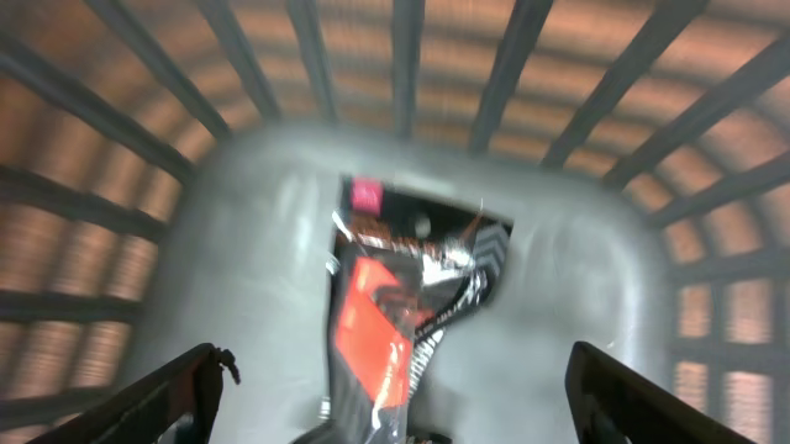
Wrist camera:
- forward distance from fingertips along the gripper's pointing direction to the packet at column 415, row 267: 7.8 cm.
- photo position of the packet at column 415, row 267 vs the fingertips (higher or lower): Higher.
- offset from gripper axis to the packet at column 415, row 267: Right by 0.9 cm, then down by 2.2 cm.
